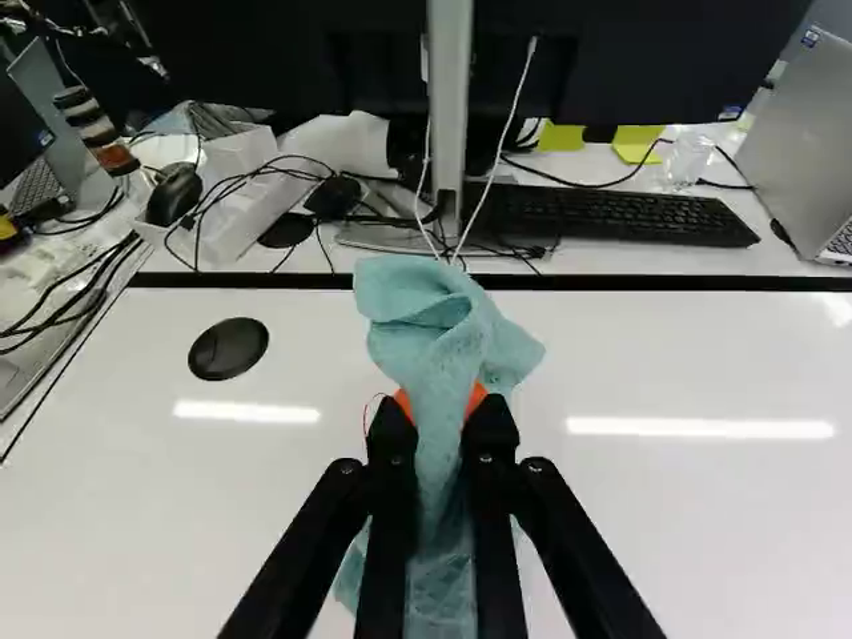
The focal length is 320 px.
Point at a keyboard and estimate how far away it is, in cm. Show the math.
Location: (613, 217)
Opposite edges: (479, 210), (741, 220)
Size in pixels = √((741 - 479)² + (220 - 210)²) = 262 px
True size ≈ 40.9 cm
Distance = focal length × true size / size in pixels = 320 × 40.9 / 262 = 50.0 cm
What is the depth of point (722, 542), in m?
0.262
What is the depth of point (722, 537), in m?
0.264
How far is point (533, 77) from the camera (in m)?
0.384
